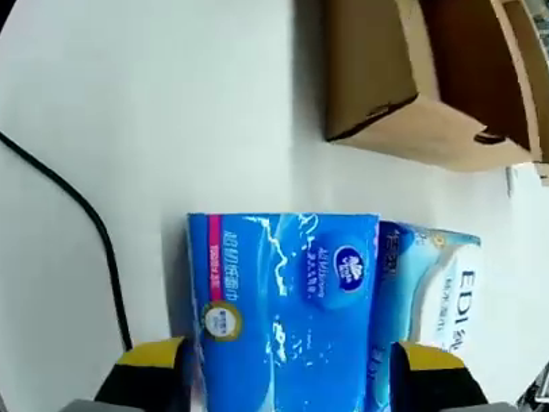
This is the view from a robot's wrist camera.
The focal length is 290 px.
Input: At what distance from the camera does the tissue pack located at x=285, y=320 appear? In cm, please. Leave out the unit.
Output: 12.9
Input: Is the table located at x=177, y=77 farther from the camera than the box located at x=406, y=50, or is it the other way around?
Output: table
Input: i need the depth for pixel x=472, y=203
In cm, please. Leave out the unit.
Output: 25.5
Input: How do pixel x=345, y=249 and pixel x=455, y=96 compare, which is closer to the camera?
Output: pixel x=345, y=249
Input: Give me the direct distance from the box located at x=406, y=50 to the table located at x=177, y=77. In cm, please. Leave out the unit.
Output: 14.0
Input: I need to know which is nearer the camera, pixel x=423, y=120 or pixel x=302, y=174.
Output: pixel x=423, y=120
